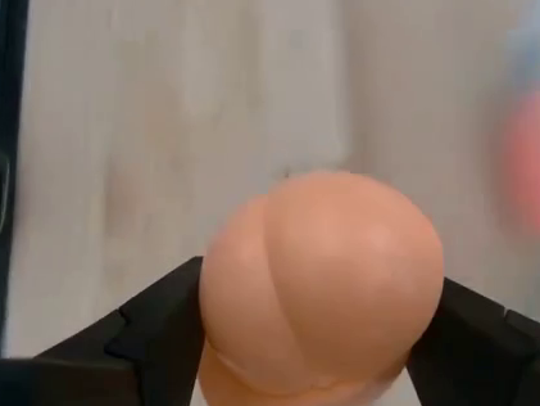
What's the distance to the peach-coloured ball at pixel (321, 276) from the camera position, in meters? 0.082 meters
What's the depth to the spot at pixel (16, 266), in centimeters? 23.1 centimeters
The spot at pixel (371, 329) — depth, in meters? 0.082 meters
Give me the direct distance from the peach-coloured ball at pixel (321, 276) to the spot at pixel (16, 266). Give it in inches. 8.5 inches
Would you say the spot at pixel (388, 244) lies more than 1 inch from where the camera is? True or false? True
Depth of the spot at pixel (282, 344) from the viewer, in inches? 3.3 inches
